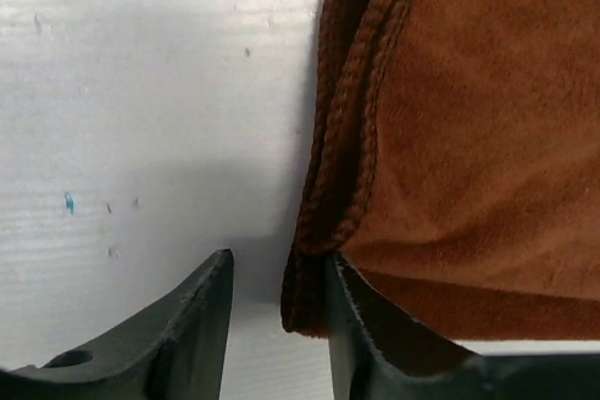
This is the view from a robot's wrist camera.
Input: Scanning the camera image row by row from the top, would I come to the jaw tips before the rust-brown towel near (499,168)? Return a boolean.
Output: false
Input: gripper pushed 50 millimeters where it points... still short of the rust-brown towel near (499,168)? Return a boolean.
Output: false
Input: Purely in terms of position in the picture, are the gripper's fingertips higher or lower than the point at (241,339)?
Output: higher
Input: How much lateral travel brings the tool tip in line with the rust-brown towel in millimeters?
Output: right 72 millimeters
